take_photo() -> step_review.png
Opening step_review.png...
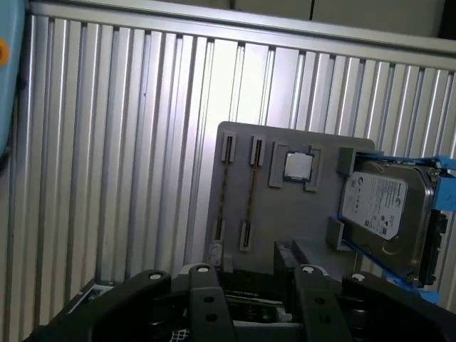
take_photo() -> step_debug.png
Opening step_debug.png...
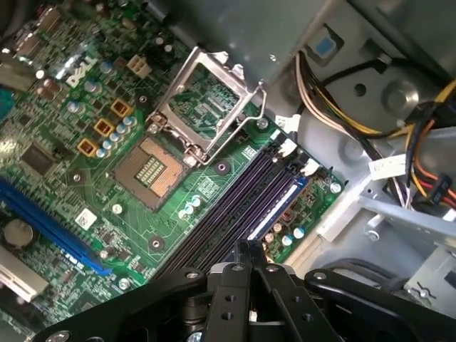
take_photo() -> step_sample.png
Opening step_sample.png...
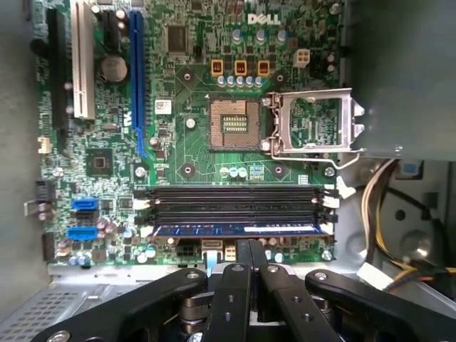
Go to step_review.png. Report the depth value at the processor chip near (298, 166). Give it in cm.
35.2
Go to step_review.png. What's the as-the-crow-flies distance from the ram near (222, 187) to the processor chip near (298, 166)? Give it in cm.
9.9
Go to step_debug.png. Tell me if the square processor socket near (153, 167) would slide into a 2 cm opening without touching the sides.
nope
